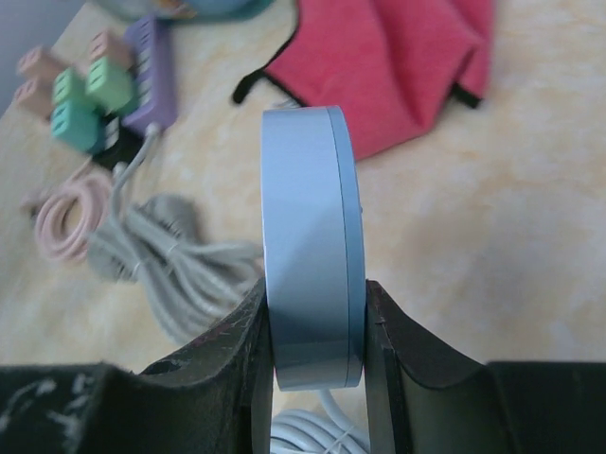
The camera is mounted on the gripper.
> So how far away from us is the point at (327, 314) in this picture? No need to be exact.
Depth: 10 cm.
> For my depth test, please say which of the round socket at (310, 256) and the point at (268, 61) is the farther object.
The point at (268, 61) is farther.
> Tell me which of the point at (372, 96) and the point at (552, 196) is more distant from the lens.
The point at (372, 96) is further away.
> Now find how far the round socket at (310, 256) is from the point at (268, 61). No need to be exact.
Approximately 36 cm.
